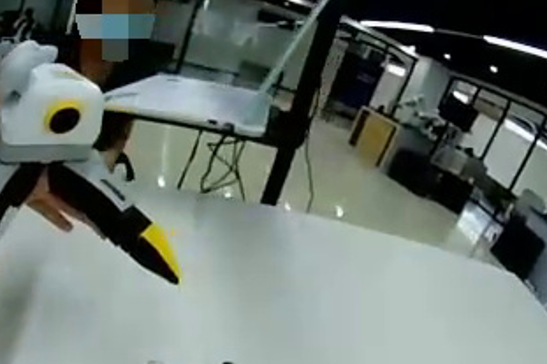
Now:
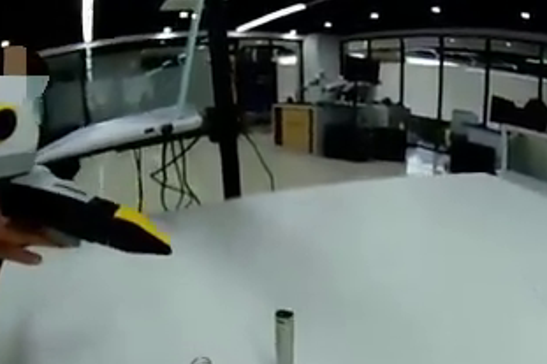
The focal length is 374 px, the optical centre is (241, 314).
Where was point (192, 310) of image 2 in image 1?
[176, 309]
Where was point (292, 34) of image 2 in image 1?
[411, 49]
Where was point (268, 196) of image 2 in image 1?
[298, 216]
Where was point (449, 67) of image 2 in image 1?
[540, 148]
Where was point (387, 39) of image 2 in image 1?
[496, 95]
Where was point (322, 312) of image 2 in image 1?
[279, 359]
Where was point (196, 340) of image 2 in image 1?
[162, 344]
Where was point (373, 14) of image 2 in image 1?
[493, 68]
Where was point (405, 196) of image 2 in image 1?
[423, 268]
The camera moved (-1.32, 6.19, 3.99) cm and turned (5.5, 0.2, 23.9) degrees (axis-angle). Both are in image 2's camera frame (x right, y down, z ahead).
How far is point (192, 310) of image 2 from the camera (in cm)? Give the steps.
In image 1: (176, 309)
Lens distortion: small
Without the rotation = (176, 309) rotated by (-5.5, -0.2, -23.9) degrees = (185, 371)
Disparity in y = 371 - 310 = 61 px
Pixels from centre = 371 - 314 = 57 px
Depth = (focal length * move down - pixels from centre * move ahead) / disparity = (374 * 6.19 - 57 * 3.99) / 61 = (2315.06 - 227.43) / 61 = 2087.63 / 61 = 34.2 cm
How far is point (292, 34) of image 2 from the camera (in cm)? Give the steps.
In image 1: (411, 49)
Lens distortion: too large to triangulate
Estimated depth ~ 521.0 cm
